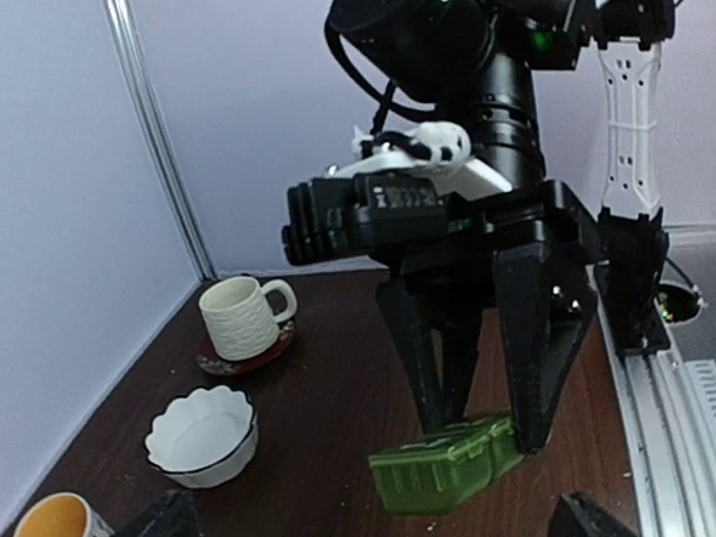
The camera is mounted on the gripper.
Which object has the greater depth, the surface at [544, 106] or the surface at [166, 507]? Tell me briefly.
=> The surface at [544, 106] is further.
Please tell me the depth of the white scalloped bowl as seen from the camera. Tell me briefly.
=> Its depth is about 0.535 m.
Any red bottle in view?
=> nope
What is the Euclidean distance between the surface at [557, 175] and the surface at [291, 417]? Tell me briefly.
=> Somewhere around 0.544 m.
